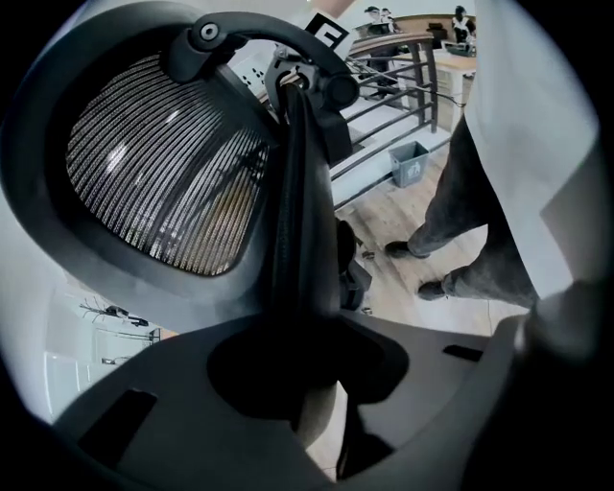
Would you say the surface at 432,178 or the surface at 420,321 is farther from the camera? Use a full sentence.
Between the surface at 432,178 and the surface at 420,321, the more distant from the lens is the surface at 432,178.
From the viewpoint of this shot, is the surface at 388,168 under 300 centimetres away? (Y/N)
Y
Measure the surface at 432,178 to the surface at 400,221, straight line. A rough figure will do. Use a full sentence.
Going straight from the surface at 432,178 to the surface at 400,221 covers 52 centimetres.
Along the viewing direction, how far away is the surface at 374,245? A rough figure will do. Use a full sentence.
Seen from the camera, the surface at 374,245 lies at a depth of 104 centimetres.
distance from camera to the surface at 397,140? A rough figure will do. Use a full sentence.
Measured from the camera, the surface at 397,140 is 100 centimetres away.
